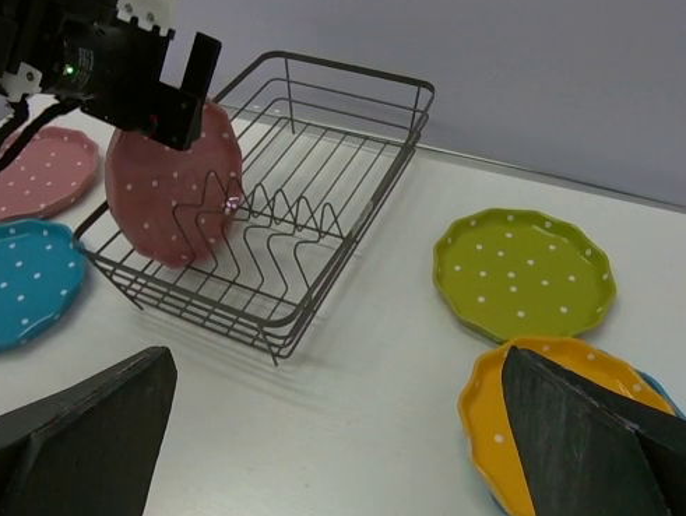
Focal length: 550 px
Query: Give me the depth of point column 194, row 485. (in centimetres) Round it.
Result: It's about 47 centimeters away.
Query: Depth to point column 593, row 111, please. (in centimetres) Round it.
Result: It's about 67 centimeters away.
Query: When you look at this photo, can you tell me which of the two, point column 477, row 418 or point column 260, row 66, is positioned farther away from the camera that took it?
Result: point column 260, row 66
